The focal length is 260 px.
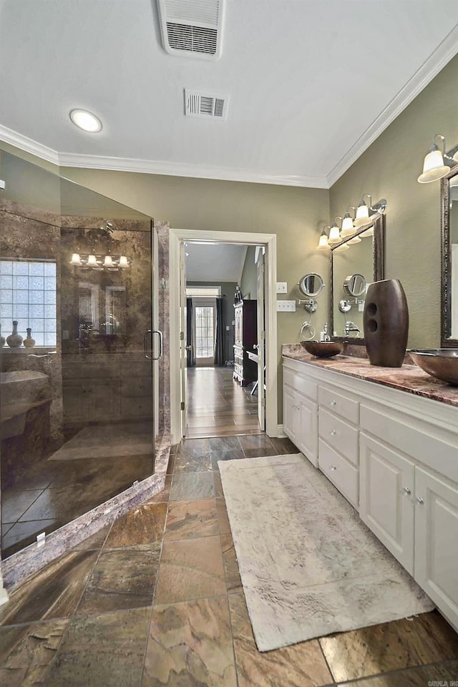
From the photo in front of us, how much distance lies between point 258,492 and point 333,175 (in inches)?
117

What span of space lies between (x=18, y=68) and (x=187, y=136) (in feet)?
3.56

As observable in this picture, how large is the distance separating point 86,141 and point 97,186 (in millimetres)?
343

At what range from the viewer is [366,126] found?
2049 millimetres

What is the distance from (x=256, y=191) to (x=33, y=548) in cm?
316

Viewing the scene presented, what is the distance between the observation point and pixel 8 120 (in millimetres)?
1980

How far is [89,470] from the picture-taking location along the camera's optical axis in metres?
1.84

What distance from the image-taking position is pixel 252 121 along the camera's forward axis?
1.98 metres

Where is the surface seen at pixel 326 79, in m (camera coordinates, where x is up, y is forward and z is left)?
(1.67, 1.66, -0.62)

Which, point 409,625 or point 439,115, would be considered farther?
point 439,115

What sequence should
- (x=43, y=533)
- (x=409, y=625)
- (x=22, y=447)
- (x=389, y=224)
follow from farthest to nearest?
(x=389, y=224)
(x=22, y=447)
(x=43, y=533)
(x=409, y=625)

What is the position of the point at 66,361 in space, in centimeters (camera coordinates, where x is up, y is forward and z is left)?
(-15, 219, 136)

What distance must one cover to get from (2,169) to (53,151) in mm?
1394

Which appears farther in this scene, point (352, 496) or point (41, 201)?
point (41, 201)

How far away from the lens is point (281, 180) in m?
2.69

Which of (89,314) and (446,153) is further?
(89,314)

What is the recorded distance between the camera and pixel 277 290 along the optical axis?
2730 millimetres

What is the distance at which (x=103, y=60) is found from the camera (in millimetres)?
1534

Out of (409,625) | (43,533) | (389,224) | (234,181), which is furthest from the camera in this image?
(234,181)

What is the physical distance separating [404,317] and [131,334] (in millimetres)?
2121

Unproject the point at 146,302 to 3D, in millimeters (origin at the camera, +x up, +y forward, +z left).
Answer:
(379, 2385, 755)

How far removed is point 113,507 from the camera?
61.2 inches

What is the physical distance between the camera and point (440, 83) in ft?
5.08
